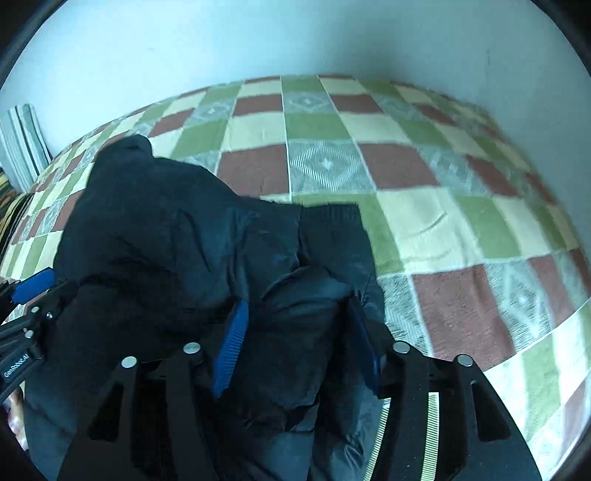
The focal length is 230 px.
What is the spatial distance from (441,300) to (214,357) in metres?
0.187

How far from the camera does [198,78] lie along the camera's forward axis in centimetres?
49.1

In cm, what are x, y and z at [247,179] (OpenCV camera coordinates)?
(-6.5, -8.3, 26.4)

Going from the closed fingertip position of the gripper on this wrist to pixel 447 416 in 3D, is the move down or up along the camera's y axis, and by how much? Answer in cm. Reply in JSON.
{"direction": "down", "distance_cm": 1.9}

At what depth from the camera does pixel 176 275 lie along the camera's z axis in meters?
0.105

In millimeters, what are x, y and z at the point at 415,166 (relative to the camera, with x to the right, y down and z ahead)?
(162, -113, 274)

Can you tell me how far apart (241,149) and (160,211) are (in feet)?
0.742

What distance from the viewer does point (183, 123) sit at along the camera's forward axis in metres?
0.371

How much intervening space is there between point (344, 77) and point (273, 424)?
0.691m

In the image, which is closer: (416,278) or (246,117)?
(416,278)

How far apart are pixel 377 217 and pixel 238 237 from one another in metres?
0.155

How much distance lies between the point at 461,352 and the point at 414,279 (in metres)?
0.081

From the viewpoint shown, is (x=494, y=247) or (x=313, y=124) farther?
(x=313, y=124)

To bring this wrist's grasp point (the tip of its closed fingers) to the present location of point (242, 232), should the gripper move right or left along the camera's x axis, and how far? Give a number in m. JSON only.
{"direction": "left", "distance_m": 0.034}

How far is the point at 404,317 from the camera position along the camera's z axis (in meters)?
0.166

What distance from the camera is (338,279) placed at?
0.122 m

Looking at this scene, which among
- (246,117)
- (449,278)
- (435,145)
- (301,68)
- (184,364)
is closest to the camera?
(184,364)

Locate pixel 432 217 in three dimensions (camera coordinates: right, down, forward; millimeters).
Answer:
(150, -35, 224)

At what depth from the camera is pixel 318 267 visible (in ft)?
0.405

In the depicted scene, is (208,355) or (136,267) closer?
(208,355)

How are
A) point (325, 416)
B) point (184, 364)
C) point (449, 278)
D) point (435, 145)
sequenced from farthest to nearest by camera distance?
point (435, 145)
point (449, 278)
point (325, 416)
point (184, 364)

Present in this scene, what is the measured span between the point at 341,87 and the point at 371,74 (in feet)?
0.604

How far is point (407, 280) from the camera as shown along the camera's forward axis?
185 mm

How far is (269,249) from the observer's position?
0.124 meters

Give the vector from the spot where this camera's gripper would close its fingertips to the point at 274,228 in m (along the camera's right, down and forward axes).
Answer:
(-0.016, -0.048, 0.004)

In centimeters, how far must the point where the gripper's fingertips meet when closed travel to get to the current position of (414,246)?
14.0

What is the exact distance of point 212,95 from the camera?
0.449 metres
